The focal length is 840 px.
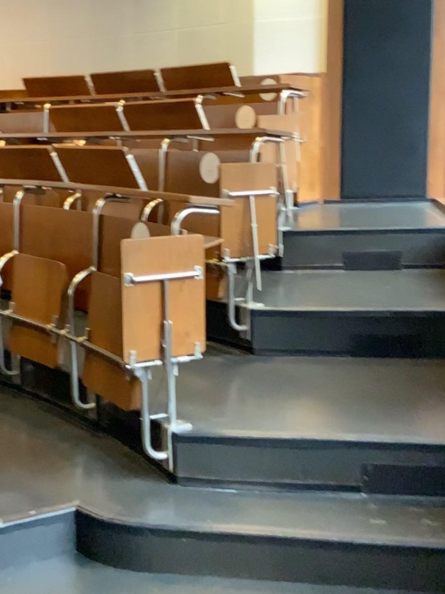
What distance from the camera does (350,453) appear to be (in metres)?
2.78

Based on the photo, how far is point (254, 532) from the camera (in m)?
2.54

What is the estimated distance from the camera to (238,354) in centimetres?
372

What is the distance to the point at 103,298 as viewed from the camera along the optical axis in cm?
339

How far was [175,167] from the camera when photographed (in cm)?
376

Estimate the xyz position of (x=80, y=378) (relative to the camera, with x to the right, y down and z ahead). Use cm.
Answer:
(-58, 33, 339)

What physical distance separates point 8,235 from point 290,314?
4.43ft

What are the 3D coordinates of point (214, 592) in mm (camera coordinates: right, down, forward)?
(-23, 853, 2471)

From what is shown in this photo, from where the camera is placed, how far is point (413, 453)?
276cm

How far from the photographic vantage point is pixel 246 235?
138 inches

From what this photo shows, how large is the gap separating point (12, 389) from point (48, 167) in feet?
3.47

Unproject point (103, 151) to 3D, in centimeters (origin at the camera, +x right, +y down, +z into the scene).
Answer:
(-56, -68, 394)

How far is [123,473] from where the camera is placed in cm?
297

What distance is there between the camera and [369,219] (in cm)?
504

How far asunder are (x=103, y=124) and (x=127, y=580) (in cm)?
293
